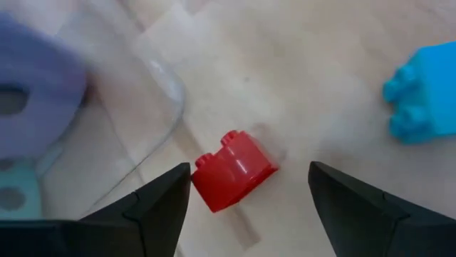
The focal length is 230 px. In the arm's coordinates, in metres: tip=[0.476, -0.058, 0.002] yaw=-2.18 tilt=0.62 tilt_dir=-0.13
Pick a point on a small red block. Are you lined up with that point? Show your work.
Small red block: at (234, 170)
Going straight down, the gripper lands at: (251, 171)
Gap right in the image ≈ -0.004 m
Gap up in the image ≈ 0.000 m
Image right, in the arm's axes = (cos(yaw), sin(yaw)) = (cos(-2.18), sin(-2.18)) = (-0.572, -0.820)
Image up, in the arm's axes = (-sin(yaw), cos(yaw)) = (0.820, -0.572)
Move = gap right * image right + gap up * image up = -0.004 * (-0.572, -0.820) + 0.000 * (0.820, -0.572) = (0.002, 0.003) m
Target = tip + move = (0.476, -0.058) + (0.002, 0.003) = (0.478, -0.055) m
Length of the move = sqrt(0.002^2 + 0.003^2) = 0.004 m
Lined up (within 0.02 m)? 0.004 < 0.02, so yes
